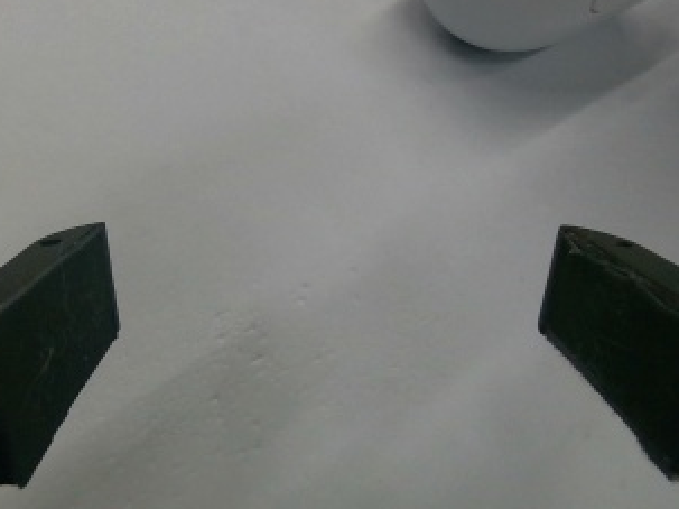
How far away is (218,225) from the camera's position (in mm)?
153

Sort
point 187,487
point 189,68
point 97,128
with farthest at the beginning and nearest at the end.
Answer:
point 189,68, point 97,128, point 187,487

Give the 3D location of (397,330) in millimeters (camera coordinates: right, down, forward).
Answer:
(17, 22, 145)

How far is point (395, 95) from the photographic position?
0.195m

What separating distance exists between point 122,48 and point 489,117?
0.484 feet

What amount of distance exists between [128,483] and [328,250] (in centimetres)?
8.5

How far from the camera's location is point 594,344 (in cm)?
8.8

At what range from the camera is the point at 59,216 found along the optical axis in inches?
5.69

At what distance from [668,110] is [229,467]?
219mm

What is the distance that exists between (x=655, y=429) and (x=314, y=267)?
95 millimetres

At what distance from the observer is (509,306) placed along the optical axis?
15.5 centimetres

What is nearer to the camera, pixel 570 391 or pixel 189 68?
pixel 570 391

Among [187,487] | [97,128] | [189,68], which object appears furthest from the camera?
[189,68]

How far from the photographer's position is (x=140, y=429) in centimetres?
11.9

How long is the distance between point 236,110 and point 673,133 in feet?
0.568

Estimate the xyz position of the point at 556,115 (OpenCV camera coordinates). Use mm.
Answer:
(86, -55, 201)

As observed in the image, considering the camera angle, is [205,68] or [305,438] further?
[205,68]

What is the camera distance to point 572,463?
134 millimetres

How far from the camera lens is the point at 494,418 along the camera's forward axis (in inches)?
5.39

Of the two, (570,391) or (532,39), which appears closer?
(570,391)

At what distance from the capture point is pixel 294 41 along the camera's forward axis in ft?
0.663

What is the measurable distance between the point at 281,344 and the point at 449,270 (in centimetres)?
5.9

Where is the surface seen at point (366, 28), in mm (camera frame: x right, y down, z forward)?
(11, -99, 213)
